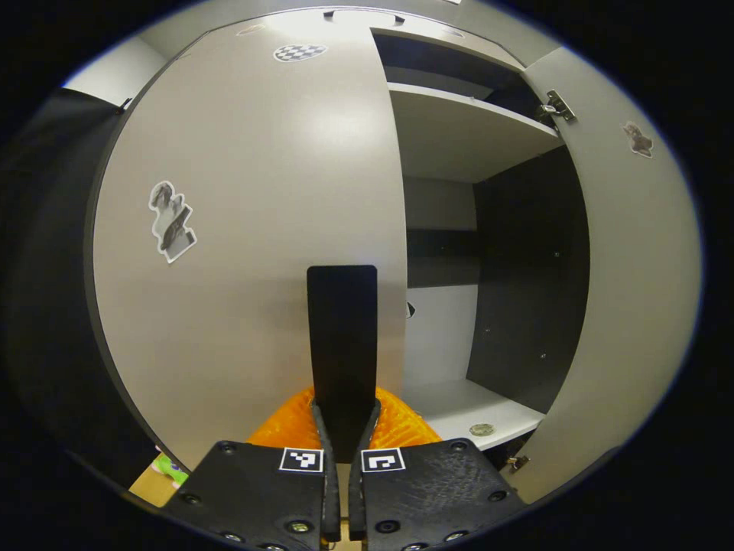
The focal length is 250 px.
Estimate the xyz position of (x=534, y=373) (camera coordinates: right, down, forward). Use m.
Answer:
(0.246, 0.157, 0.264)

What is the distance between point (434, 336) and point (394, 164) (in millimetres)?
389

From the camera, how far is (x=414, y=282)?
0.43 metres

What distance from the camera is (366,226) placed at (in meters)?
0.14

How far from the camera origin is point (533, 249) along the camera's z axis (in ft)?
0.95

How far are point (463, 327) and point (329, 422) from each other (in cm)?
40.9

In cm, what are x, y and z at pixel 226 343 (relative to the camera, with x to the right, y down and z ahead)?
(-9.0, 5.0, 13.3)

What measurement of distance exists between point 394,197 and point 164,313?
0.18 m

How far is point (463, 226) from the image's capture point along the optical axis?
433 millimetres

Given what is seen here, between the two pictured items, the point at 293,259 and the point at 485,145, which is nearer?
the point at 293,259

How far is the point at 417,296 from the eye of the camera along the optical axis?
17.14 inches

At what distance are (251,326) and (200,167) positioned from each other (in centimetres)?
12.6

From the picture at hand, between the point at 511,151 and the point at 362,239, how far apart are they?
0.968ft

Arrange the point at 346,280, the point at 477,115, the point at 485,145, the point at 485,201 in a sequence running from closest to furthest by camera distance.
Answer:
the point at 346,280 < the point at 477,115 < the point at 485,145 < the point at 485,201

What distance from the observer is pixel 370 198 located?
14.1cm

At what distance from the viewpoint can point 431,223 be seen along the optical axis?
425 millimetres

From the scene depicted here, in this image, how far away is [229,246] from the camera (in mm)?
129

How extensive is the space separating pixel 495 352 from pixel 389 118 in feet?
1.39

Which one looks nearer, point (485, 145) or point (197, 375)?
point (197, 375)

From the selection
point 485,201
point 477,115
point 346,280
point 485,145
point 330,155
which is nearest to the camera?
point 346,280

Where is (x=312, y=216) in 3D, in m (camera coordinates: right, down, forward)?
(-0.031, -0.039, 0.136)

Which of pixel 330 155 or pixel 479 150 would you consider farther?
pixel 479 150

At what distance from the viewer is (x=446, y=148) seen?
0.28 meters
